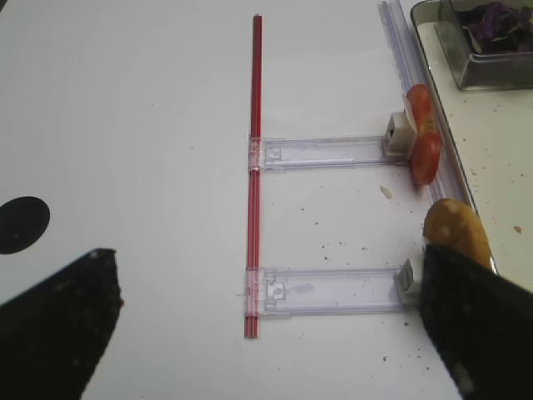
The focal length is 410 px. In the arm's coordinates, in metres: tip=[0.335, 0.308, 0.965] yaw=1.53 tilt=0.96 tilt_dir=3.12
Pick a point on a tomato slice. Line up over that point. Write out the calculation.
Tomato slice: pixel (425, 156)
Spot straight below the gripper: (275, 379)
Offset right in the image ≈ 0.128 m
Offset up in the image ≈ 0.162 m
Image right, in the arm's axes = (cos(yaw), sin(yaw)) = (cos(1.53), sin(1.53)) = (0.041, 0.999)
Image up, in the arm's axes = (-sin(yaw), cos(yaw)) = (-0.999, 0.041)
Move = offset right × image right + offset up × image up = 0.128 × (0.041, 0.999) + 0.162 × (-0.999, 0.041) = (-0.157, 0.135) m
Target = tip + move = (0.335, 0.308) + (-0.157, 0.135) = (0.178, 0.443) m
Distance to move = √((-0.157)² + 0.135²) = 0.207 m
Lined up already (within 0.02 m)? 0.207 ≥ 0.02, so no
